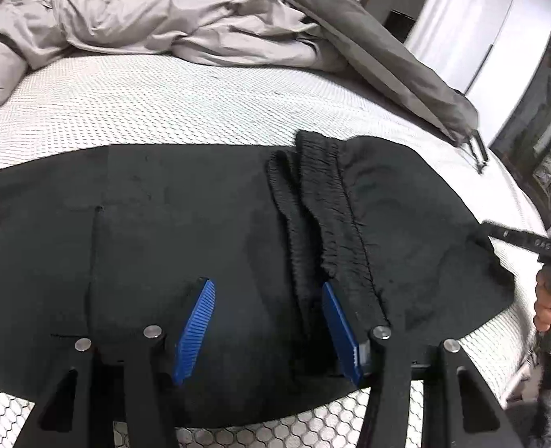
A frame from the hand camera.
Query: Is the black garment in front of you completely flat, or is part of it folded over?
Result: part is folded over
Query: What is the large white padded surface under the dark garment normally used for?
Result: It is normally used for lying down and sleeping on.
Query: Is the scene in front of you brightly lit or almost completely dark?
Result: brightly lit
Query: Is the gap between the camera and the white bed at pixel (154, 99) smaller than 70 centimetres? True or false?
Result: true
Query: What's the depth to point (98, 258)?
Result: about 13.9 centimetres
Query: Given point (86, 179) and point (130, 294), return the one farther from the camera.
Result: point (86, 179)
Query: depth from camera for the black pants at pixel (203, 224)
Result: about 18.2 centimetres
